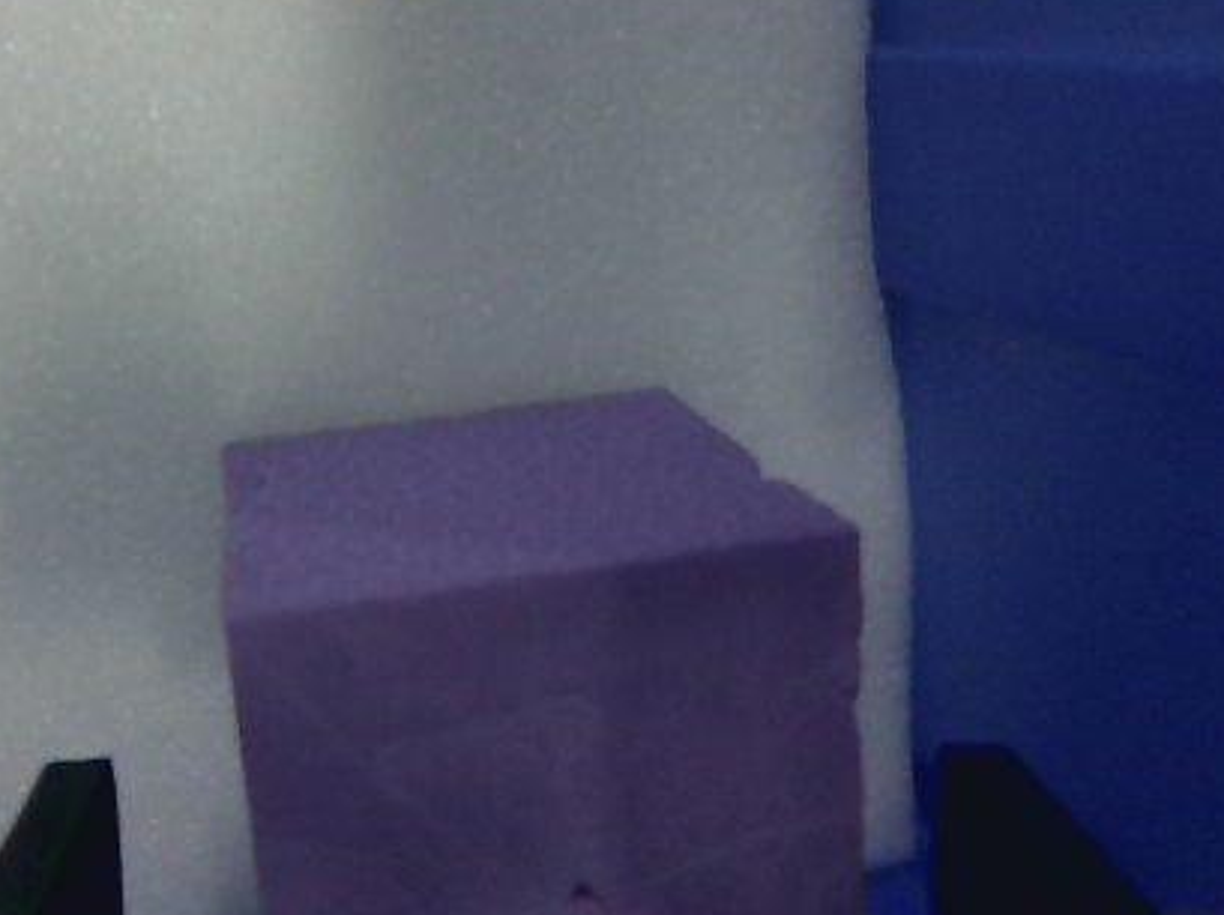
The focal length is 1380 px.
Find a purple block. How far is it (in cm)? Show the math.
Pixel: (543, 644)
Edge pixels: (239, 709), (852, 699)
Apparent span = √((852 − 239)² + (709 − 699)²) = 613 px
True span ≈ 5.7 cm
Depth = focal length × true span / apparent span = 1380 × 5.7 / 613 = 12.8 cm
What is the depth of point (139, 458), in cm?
17.8
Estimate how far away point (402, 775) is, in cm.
12.6
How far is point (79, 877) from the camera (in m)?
0.13
